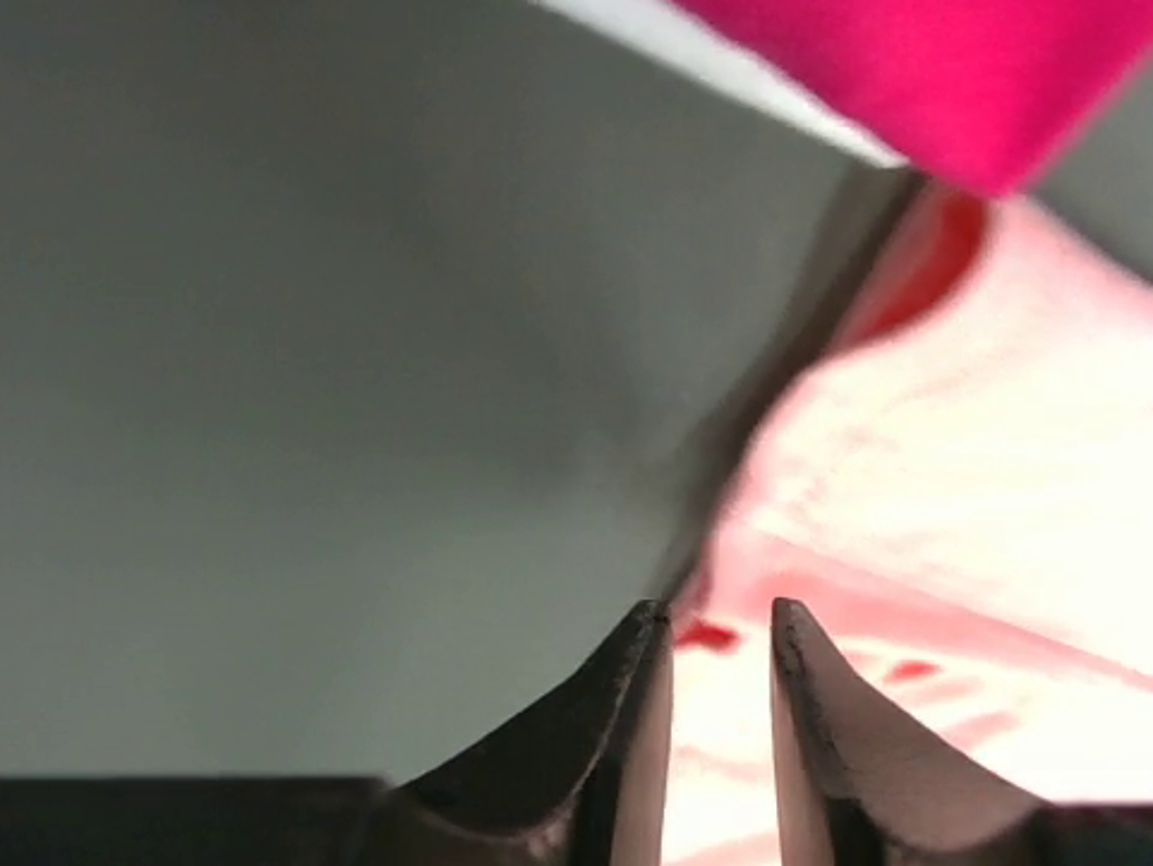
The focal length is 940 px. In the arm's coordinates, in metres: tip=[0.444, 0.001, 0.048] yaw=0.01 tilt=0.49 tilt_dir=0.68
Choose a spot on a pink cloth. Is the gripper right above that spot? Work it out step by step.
Pink cloth: at (1060, 480)
Spot straight below the gripper: (657, 526)
Gap right in the image ≈ 0.089 m
Gap up in the image ≈ -0.009 m (measured in the arm's xy plane; from this camera angle, the point appears above the landing spot)
Image right, in the arm's axes = (cos(yaw), sin(yaw)) = (cos(0.01), sin(0.01)) = (1.000, 0.010)
Image up, in the arm's axes = (-sin(yaw), cos(yaw)) = (-0.010, 1.000)
Move = gap right × image right + gap up × image up = 0.089 × (1.000, 0.010) + (-0.009) × (-0.010, 1.000) = (0.089, -0.008) m
New position = tip + move = (0.444, 0.001) + (0.089, -0.008) = (0.533, -0.007) m
Distance to move = √(0.089² + (-0.008)²) = 0.089 m
Lined up (within 0.02 m)? 0.089 ≥ 0.02, so no
